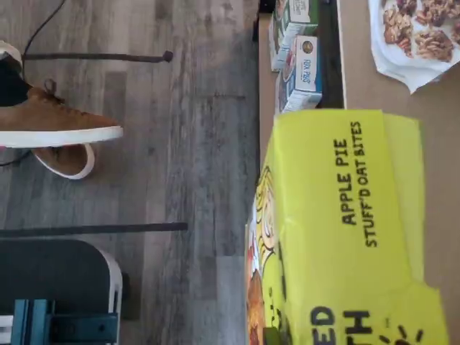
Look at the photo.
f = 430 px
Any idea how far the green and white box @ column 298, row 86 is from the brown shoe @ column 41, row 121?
53.1 centimetres.
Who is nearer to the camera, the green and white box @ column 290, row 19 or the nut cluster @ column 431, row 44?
The nut cluster.
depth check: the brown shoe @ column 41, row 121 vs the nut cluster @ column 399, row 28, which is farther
The brown shoe.
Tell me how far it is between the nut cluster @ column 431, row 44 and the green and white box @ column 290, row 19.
62.7 centimetres.
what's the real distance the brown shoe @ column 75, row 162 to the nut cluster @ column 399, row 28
85.9 centimetres.
